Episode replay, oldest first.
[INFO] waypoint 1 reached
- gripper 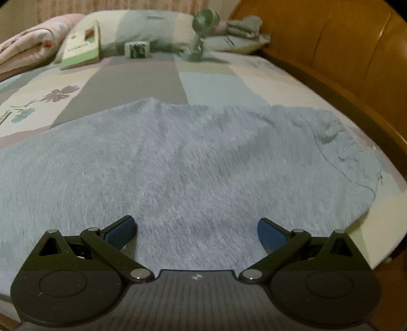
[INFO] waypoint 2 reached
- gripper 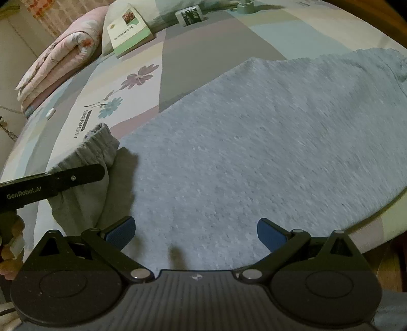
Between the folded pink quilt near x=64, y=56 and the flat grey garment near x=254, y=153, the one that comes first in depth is the flat grey garment.
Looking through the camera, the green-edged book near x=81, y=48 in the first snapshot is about 525 mm away.
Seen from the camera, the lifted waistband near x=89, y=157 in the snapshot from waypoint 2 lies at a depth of 199 mm.
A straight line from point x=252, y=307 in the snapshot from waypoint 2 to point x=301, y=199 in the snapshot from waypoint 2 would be 145 mm long.
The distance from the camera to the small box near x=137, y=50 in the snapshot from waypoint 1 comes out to 536 mm.
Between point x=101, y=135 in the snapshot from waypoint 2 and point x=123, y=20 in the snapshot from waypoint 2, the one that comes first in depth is point x=101, y=135 in the snapshot from waypoint 2.
